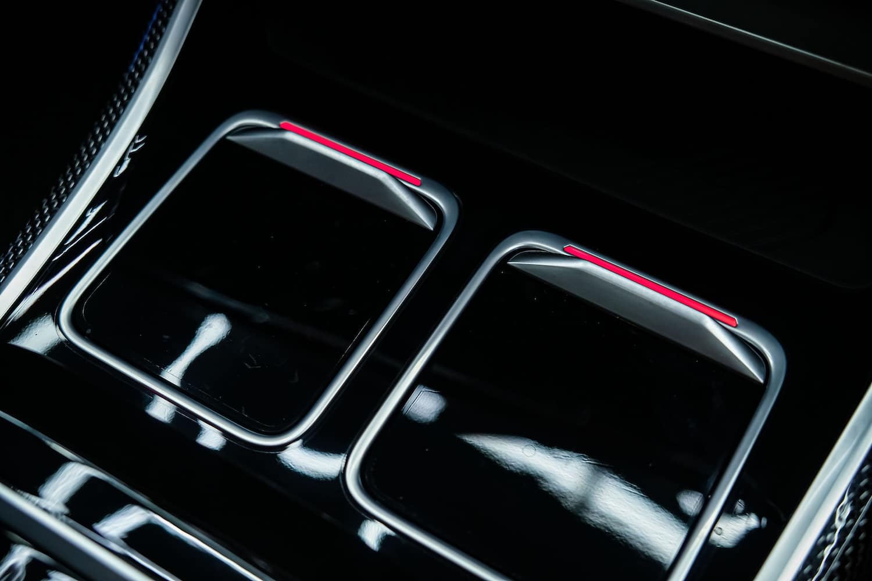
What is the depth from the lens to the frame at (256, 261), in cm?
32.4
